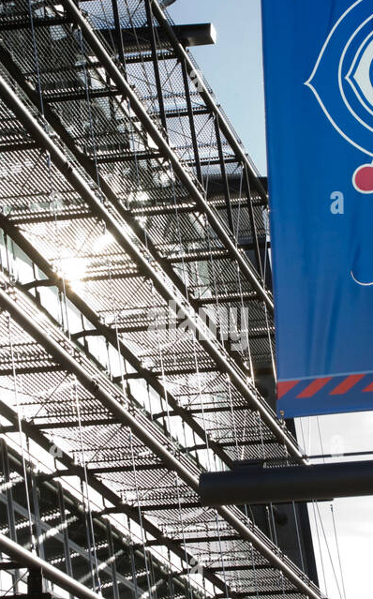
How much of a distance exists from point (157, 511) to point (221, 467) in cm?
714

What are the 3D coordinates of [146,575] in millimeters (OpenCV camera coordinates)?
(-851, 5880, 31185)

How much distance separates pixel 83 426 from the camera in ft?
82.1

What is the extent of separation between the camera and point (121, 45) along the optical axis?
24232 mm

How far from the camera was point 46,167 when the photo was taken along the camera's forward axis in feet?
69.3

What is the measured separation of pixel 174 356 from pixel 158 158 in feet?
14.4

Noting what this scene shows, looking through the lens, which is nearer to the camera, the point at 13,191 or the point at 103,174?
the point at 13,191

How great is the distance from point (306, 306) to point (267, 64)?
4.04ft

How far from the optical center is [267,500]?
6.56m

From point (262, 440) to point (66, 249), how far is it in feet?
38.1

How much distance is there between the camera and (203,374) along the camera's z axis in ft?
100

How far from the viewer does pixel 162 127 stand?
95.6ft

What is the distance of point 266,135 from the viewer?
285 inches

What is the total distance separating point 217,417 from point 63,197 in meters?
12.3

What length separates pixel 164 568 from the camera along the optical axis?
32.9 meters

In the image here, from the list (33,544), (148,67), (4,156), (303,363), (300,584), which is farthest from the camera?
(300,584)

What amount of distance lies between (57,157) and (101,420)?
570 cm

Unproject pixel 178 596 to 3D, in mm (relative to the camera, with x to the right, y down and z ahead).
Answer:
(-192, 7100, 34892)

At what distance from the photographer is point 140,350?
2954 cm

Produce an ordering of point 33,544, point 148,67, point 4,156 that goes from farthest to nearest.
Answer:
point 148,67
point 33,544
point 4,156

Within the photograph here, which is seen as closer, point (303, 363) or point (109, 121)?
point (303, 363)

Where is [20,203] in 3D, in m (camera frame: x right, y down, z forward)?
(-2.50, -1.43, 22.21)
